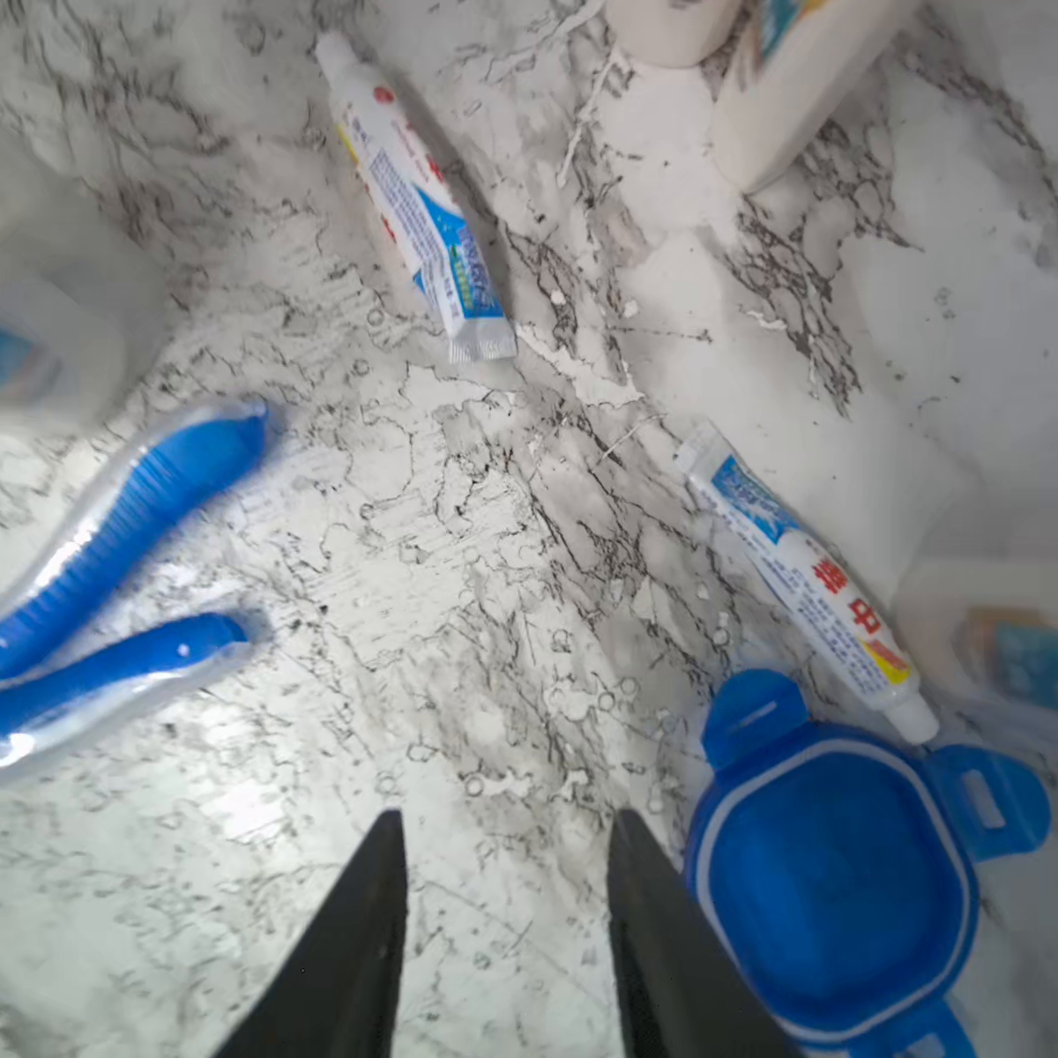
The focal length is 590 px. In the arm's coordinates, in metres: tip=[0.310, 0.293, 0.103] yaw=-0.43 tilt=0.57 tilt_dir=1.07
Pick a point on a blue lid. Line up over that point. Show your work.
Blue lid: at (829, 880)
Spot straight below the gripper: (498, 718)
Offset right in the image ≈ 0.102 m
Offset up in the image ≈ -0.046 m
Image right, in the arm's axes = (cos(yaw), sin(yaw)) = (cos(-0.43), sin(-0.43)) = (0.909, -0.417)
Image up, in the arm's axes = (-sin(yaw), cos(yaw)) = (0.417, 0.909)
Move = offset right · image right + offset up · image up = 0.102 · (0.909, -0.417) + (-0.046) · (0.417, 0.909) = (0.074, -0.084) m
Target = tip + move = (0.310, 0.293) + (0.074, -0.084) = (0.384, 0.209) m
Distance to move = √(0.074² + (-0.084)²) = 0.112 m
Lined up to begin with (within 0.02 m)? 0.112 ≥ 0.02, so no
